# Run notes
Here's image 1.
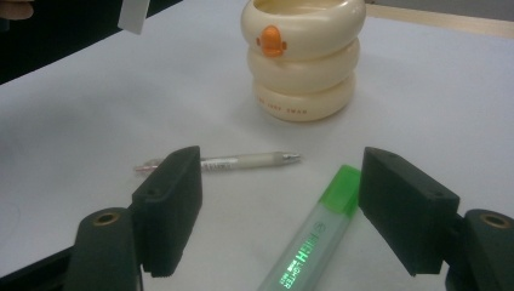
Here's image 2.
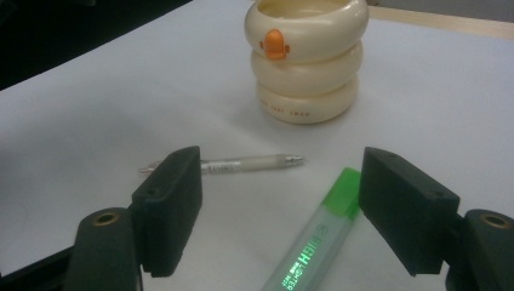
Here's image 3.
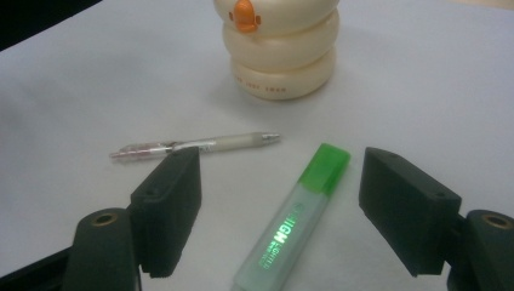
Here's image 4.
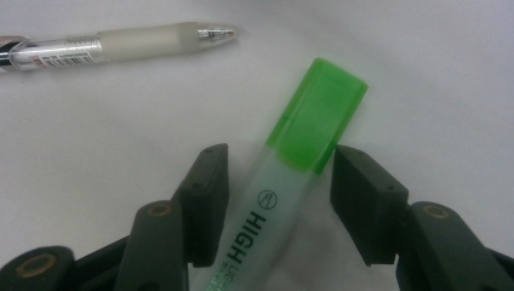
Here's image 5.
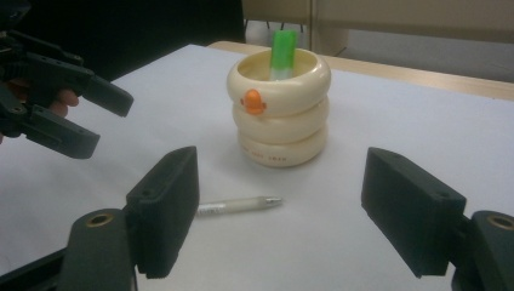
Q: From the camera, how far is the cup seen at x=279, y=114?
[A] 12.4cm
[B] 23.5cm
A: [B] 23.5cm
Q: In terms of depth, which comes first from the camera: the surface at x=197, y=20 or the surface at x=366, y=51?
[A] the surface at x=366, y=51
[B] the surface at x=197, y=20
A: [B] the surface at x=197, y=20
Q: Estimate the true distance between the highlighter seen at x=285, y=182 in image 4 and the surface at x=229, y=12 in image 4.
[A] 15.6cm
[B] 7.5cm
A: [B] 7.5cm
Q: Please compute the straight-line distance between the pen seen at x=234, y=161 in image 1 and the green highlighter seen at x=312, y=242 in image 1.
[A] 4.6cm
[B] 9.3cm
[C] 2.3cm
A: [B] 9.3cm
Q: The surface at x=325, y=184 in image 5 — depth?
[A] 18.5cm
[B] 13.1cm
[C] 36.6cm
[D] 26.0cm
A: [D] 26.0cm
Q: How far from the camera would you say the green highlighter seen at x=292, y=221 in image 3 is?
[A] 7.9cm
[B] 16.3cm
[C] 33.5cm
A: [B] 16.3cm
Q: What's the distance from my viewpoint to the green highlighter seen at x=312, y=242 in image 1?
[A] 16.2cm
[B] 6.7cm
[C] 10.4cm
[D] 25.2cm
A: [A] 16.2cm
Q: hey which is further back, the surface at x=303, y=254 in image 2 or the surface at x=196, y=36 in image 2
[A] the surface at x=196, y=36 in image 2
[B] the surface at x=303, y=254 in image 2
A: [A] the surface at x=196, y=36 in image 2
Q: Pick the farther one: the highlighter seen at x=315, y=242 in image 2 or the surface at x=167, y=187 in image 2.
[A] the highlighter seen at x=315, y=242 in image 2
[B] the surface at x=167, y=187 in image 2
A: [A] the highlighter seen at x=315, y=242 in image 2
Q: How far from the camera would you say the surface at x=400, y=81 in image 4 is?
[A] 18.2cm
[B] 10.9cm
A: [B] 10.9cm
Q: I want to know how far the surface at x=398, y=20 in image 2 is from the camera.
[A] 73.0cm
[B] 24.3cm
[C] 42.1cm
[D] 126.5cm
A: [C] 42.1cm
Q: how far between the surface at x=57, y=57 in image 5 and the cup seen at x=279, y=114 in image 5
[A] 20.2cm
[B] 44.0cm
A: [A] 20.2cm
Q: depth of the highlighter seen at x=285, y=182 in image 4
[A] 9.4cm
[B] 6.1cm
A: [A] 9.4cm
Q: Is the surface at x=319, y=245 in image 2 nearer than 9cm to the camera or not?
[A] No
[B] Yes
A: [A] No
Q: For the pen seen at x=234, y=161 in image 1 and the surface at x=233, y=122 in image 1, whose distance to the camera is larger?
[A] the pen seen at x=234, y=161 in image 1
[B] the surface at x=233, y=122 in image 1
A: [B] the surface at x=233, y=122 in image 1
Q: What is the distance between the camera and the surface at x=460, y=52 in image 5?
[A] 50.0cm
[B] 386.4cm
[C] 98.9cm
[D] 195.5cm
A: [D] 195.5cm
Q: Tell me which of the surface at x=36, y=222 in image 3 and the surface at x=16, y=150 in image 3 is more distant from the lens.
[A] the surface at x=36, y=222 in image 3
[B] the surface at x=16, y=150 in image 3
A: [B] the surface at x=16, y=150 in image 3
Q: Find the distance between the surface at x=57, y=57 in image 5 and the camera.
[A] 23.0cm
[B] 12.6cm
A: [A] 23.0cm
